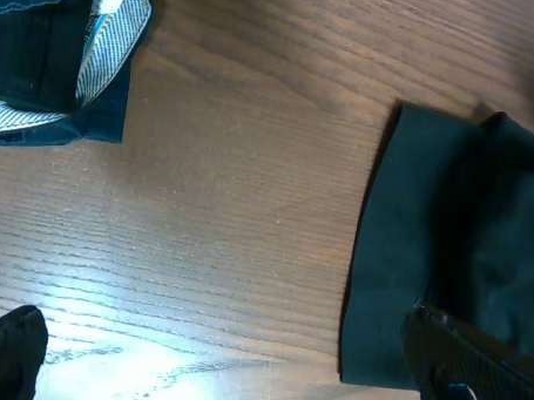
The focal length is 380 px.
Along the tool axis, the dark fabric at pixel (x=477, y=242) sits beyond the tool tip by 175 millimeters.
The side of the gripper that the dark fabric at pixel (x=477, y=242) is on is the right.
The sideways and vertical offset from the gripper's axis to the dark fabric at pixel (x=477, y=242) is 194 millimeters to the right and 93 millimeters down.
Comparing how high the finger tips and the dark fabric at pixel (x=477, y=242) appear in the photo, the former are lower.
